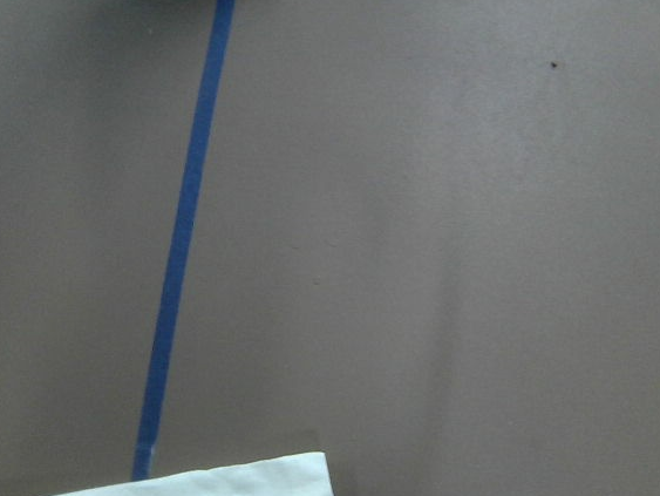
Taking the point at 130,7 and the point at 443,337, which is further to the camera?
the point at 130,7

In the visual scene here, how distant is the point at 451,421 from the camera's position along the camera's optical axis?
0.275m

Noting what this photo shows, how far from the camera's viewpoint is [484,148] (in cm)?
29.3

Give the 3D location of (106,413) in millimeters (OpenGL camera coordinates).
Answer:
(-113, -84, -276)

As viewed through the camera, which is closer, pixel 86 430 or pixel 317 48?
pixel 86 430

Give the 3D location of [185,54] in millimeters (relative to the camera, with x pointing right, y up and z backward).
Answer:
(-80, 108, -300)

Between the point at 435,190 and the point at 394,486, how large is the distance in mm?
152

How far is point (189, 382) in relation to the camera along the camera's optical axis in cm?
27.8

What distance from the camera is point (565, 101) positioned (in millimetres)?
296

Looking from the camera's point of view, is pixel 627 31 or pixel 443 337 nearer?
pixel 443 337

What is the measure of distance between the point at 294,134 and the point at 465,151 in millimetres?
93

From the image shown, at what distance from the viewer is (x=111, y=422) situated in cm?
27.6

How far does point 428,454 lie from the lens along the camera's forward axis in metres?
0.273

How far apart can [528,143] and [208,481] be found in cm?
24.1

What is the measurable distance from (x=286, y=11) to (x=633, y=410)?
28.1 cm

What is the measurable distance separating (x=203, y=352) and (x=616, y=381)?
0.693 feet

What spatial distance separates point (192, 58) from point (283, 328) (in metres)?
0.158

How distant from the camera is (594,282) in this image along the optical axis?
0.929 ft

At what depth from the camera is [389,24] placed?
302mm

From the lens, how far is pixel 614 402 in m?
0.275

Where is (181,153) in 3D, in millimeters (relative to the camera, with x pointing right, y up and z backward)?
(-81, 52, -293)
